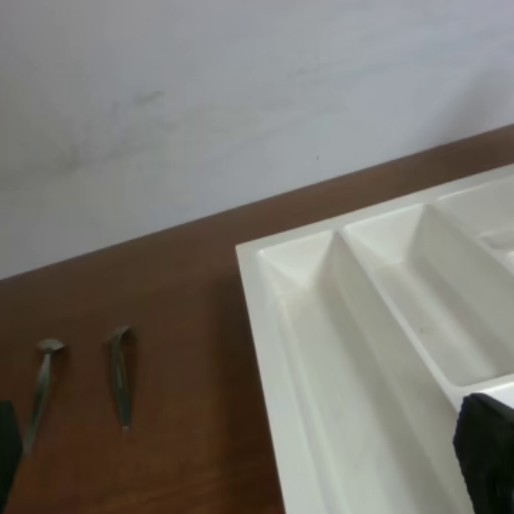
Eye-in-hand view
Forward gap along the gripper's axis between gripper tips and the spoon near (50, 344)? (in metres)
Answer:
Around 0.298 m to go.
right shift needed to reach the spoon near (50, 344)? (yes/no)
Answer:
No.
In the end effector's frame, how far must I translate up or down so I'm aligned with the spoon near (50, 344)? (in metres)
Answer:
It's 0.203 m down in the gripper's frame.
